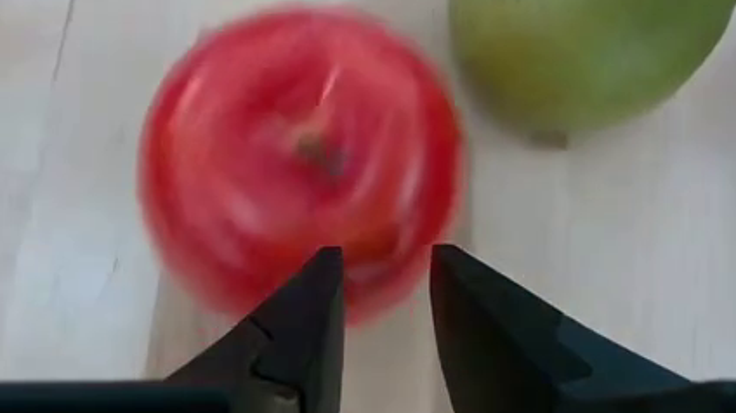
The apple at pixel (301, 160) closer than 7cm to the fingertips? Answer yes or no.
Yes

